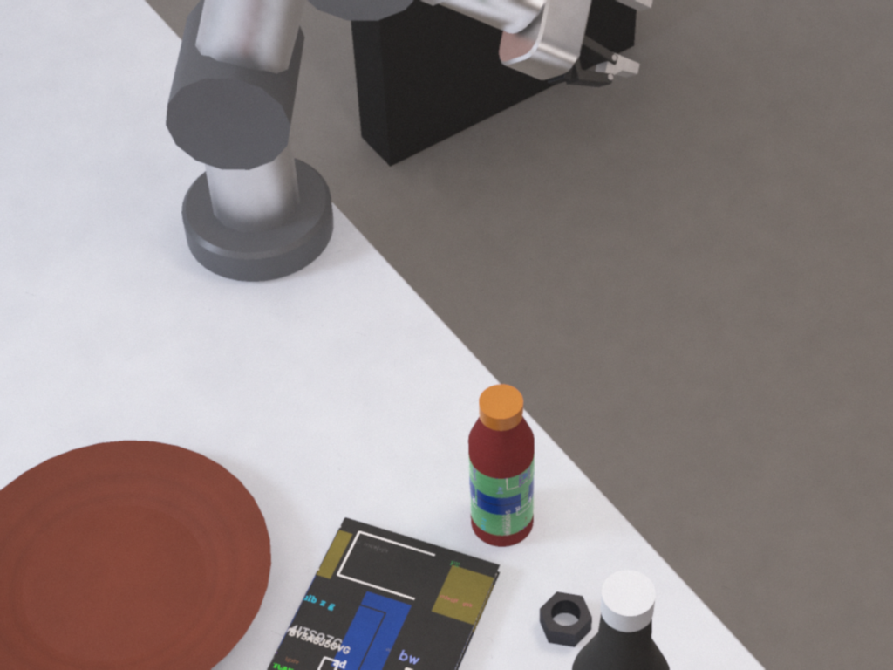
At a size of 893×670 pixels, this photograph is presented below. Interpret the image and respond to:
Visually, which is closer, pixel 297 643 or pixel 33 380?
pixel 297 643

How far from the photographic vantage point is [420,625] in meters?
1.230

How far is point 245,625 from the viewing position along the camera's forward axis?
4.012 ft

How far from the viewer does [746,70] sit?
266.7 cm

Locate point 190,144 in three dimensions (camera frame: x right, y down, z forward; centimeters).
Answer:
(-19.6, -14.6, 135.5)

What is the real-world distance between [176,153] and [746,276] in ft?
3.462

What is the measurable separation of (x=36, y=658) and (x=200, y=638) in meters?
0.114

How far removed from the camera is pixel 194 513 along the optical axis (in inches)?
51.21

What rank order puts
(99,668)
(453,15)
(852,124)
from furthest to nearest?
(852,124) → (453,15) → (99,668)

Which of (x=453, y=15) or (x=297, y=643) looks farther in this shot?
(x=453, y=15)

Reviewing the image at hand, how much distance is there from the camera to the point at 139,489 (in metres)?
1.316

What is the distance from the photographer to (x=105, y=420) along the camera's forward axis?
53.96 inches

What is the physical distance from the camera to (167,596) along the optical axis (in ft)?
4.132

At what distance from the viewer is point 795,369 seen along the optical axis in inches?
90.01

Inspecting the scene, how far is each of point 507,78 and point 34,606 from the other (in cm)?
148.6

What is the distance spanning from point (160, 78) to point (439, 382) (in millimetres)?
450

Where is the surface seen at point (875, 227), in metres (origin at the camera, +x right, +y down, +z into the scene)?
(0.593, -0.149, 2.447)
